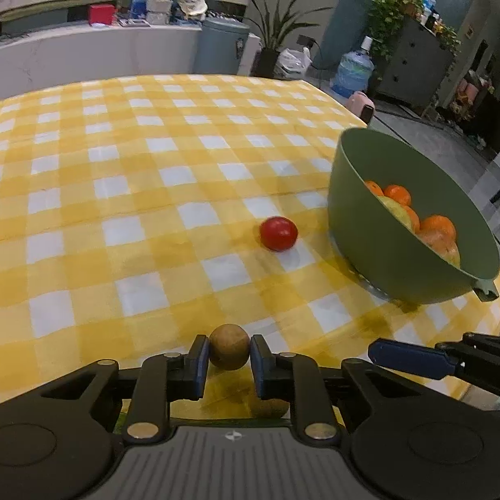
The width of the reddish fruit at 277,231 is 3.1 centimeters.
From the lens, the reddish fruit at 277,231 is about 23.6 centimeters away.
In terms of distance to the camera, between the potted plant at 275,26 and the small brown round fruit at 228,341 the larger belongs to the potted plant.
